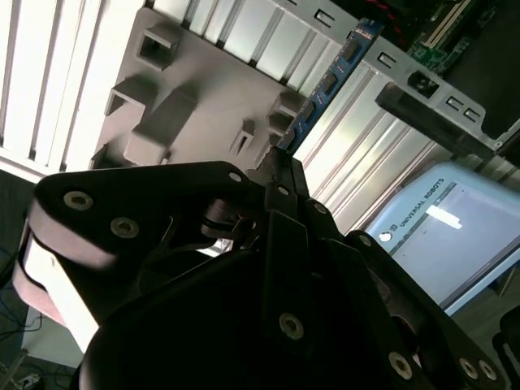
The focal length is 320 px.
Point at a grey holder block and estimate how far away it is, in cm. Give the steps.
Pixel: (159, 41)
Edges: (139, 39), (176, 51)
Span in pixels = √((176 - 139)² + (51 - 39)²) = 39 px
Physical span ≈ 4.0 cm
Distance = focal length · physical span / span in pixels = 320 · 4.0 / 39 = 32.8 cm
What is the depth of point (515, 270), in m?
1.563
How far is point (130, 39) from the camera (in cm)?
33.7
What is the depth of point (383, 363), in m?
0.066
